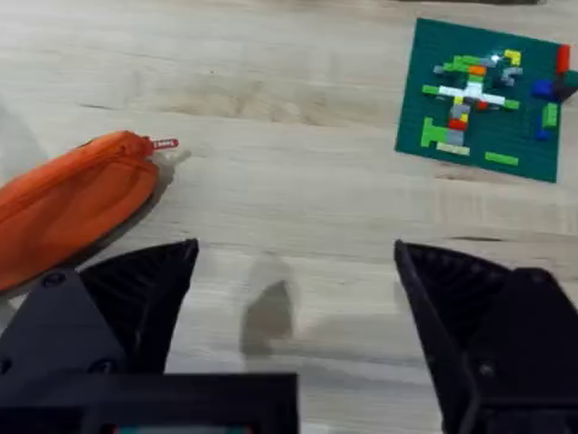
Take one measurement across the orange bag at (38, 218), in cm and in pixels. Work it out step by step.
Actual size ~ 8.1 cm
Edges: (14, 178), (63, 260)
Apparent size = sqrt((63 - 14)**2 + (260 - 178)**2) = 96 px
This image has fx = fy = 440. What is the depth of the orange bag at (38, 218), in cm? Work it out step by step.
Distance from the camera = focal length * actual size / apparent size = 440 * 8.1 / 96 = 37.1 cm
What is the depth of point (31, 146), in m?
0.45
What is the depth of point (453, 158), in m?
0.44
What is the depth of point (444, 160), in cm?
44.5
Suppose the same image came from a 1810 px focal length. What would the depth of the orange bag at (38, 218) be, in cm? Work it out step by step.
Distance from the camera = focal length * actual size / apparent size = 1810 * 8.1 / 96 = 152.7 cm
